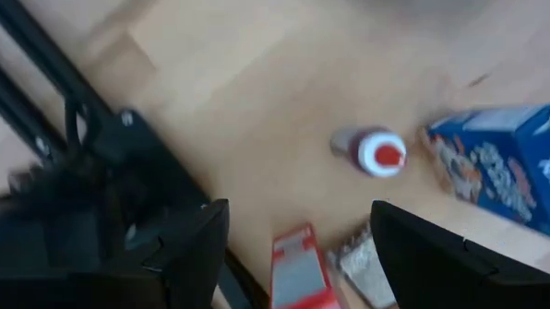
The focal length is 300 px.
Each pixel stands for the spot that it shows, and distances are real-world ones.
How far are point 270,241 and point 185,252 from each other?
0.784ft

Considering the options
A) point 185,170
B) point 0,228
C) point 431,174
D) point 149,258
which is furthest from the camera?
point 431,174

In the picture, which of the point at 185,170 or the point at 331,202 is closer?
the point at 185,170

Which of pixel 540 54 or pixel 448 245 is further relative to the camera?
pixel 540 54

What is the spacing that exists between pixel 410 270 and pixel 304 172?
8.22 inches

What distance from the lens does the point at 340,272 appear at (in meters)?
0.296

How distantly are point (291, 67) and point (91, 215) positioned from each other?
0.203m

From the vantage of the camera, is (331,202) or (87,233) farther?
(331,202)

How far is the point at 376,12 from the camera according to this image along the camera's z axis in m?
0.273

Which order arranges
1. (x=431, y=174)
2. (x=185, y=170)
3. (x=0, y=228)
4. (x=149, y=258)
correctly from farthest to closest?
(x=431, y=174) > (x=185, y=170) > (x=0, y=228) > (x=149, y=258)

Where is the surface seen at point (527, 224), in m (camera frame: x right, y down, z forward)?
(0.163, 0.045, 0.192)

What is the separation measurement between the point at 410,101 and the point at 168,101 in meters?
0.227

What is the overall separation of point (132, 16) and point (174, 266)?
279 mm

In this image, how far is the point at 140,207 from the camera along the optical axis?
0.722 feet

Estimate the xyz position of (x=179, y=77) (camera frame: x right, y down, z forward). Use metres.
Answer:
(-0.089, -0.071, 0.277)

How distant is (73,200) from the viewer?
0.145m

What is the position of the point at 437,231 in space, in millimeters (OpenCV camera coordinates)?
(43, 20, 78)

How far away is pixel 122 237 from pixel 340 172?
0.196 metres

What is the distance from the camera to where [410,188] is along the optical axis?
29.2 cm

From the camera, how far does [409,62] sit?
0.278 metres

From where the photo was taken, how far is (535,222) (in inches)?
7.24

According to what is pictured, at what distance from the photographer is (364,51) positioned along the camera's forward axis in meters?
0.276

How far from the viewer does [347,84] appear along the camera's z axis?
280mm
